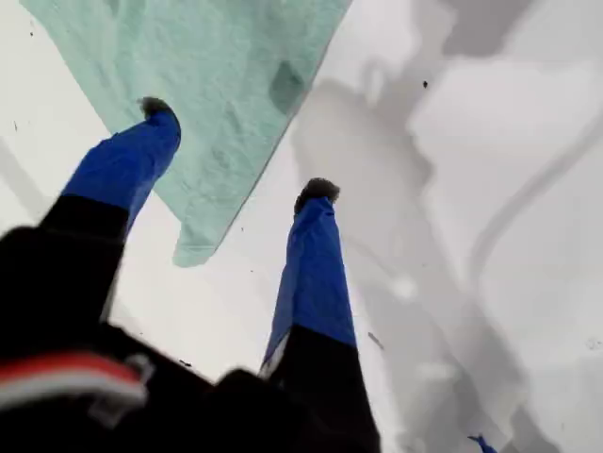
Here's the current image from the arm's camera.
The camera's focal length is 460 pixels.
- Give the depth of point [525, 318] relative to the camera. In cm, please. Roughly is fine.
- Approximately 20 centimetres.
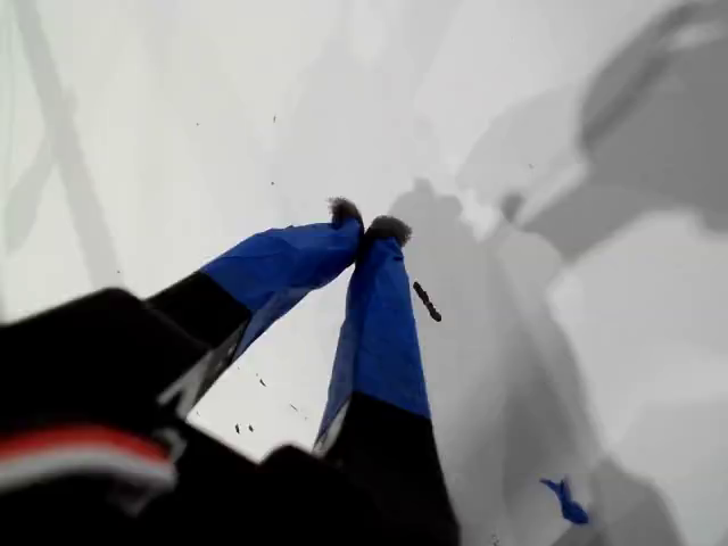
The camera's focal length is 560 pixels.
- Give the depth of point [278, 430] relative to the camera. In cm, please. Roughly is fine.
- Approximately 21 centimetres.
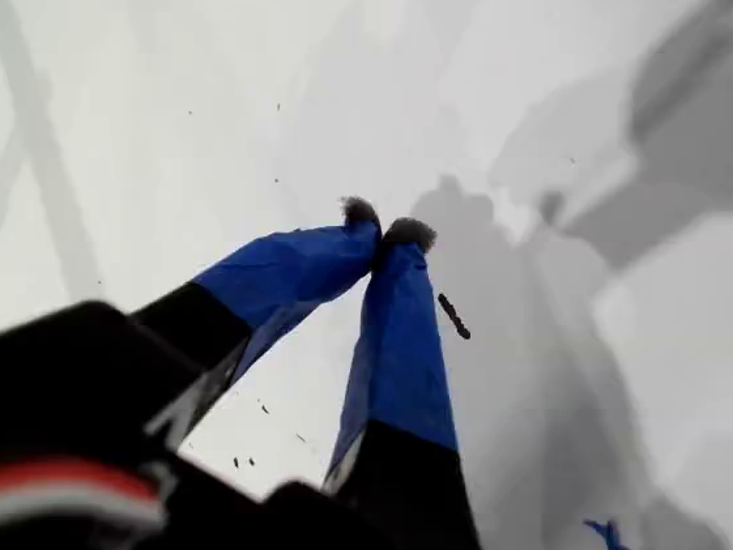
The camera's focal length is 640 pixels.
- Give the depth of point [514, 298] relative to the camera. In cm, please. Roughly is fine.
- Approximately 15 centimetres.
